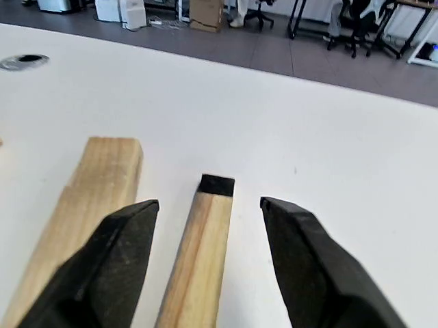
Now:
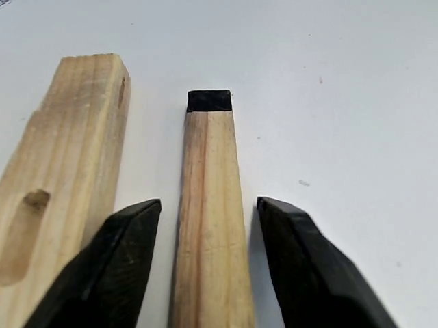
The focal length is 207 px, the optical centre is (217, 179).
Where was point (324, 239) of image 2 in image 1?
on the gripper
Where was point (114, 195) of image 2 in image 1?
hidden
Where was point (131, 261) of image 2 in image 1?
on the gripper
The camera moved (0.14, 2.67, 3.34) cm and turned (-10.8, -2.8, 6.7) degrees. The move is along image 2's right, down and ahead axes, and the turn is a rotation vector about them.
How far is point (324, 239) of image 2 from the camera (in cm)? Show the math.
In image 1: it moves with the camera, so can't triangulate
Depth by eye ≈ 6.3 cm
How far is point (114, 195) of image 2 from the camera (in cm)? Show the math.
In image 1: hidden, so can't triangulate
Depth by eye ≈ 10.8 cm
